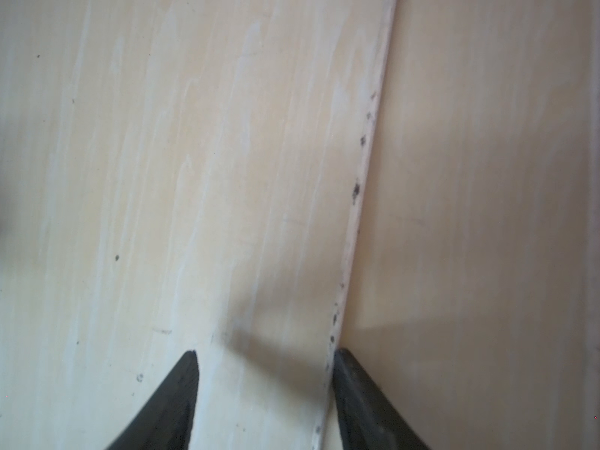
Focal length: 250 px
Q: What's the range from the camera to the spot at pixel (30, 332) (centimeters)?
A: ~15.1 centimeters.
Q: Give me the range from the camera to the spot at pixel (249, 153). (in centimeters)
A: ~11.1 centimeters.
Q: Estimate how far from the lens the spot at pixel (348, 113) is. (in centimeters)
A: ~10.0 centimeters.
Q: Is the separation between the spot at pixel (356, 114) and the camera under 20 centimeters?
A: Yes.
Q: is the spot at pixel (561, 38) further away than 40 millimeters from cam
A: Yes.
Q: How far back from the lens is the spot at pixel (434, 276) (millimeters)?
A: ~91 millimeters.
